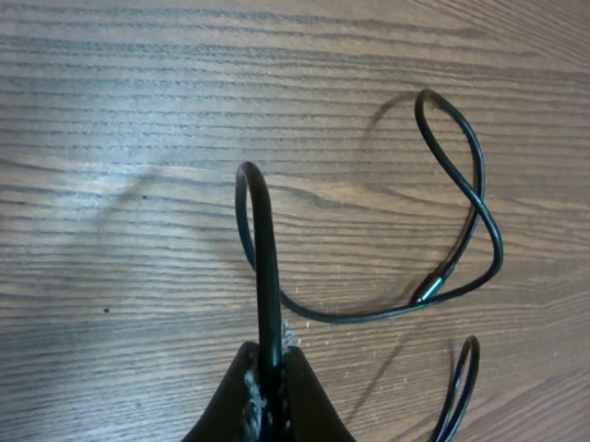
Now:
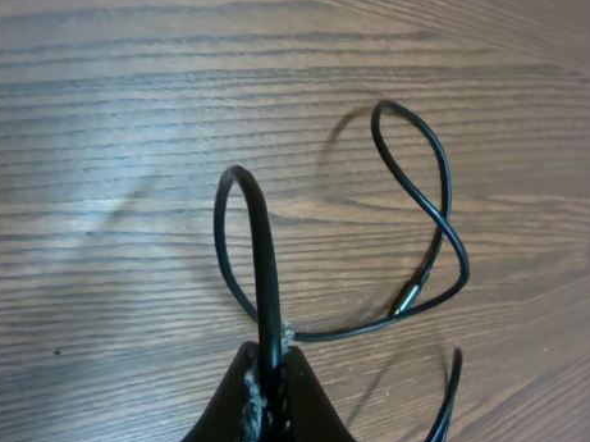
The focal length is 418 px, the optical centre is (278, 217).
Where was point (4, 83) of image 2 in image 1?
[78, 42]
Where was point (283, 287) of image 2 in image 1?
[318, 268]
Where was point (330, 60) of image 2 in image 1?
[383, 49]
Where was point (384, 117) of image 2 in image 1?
[427, 109]
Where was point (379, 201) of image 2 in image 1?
[416, 193]
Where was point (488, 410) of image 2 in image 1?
[496, 407]
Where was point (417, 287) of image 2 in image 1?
[440, 280]
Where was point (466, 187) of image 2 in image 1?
[497, 188]
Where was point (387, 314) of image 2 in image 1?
[408, 302]
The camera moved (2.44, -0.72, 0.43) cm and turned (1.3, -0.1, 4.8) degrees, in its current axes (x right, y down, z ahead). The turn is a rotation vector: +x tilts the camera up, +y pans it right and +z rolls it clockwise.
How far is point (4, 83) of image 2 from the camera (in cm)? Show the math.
Same point in image 1: (78, 42)
Lens distortion: small
Without the rotation = (78, 42) rotated by (-1.3, 0.1, -4.8) degrees = (67, 70)
Shift in x = 67 - 4 = 63 px
Pixels from centre = 67 - 278 = -211 px
Depth = (focal length * move right - pixels from centre * move ahead) / shift = (418 * 2.44 - (-211) * 0.43) / 63 = (1019.92 - (-90.73)) / 63 = 1110.65 / 63 = 17.6 cm
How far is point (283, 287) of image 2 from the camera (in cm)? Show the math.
Same point in image 1: (318, 268)
Lens distortion: small
Without the rotation = (318, 268) rotated by (-1.3, 0.1, -4.8) degrees = (323, 274)
Shift in x = 323 - 283 = 40 px
Pixels from centre = 323 - 278 = 45 px
Depth = (focal length * move right - pixels from centre * move ahead) / shift = (418 * 2.44 - 45 * 0.43) / 40 = (1019.92 - 19.35) / 40 = 1000.57 / 40 = 25.0 cm
